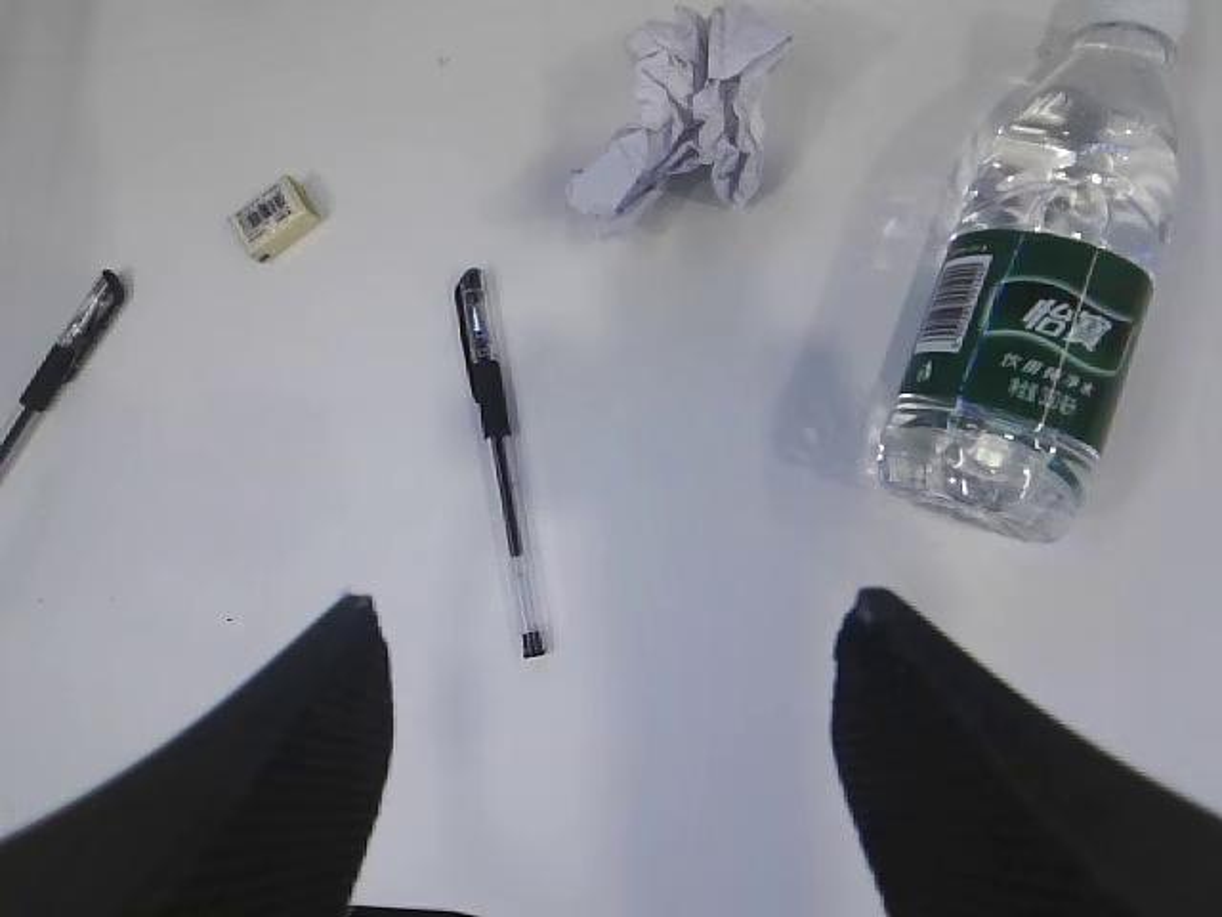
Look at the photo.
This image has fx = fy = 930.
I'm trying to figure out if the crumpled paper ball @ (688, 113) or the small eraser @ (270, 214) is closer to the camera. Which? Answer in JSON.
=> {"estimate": "crumpled paper ball"}
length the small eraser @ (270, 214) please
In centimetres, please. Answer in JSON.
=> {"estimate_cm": 3.3}
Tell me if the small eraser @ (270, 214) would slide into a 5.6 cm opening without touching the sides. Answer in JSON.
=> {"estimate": true}
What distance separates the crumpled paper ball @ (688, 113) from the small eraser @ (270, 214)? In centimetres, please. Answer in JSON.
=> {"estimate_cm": 18.4}
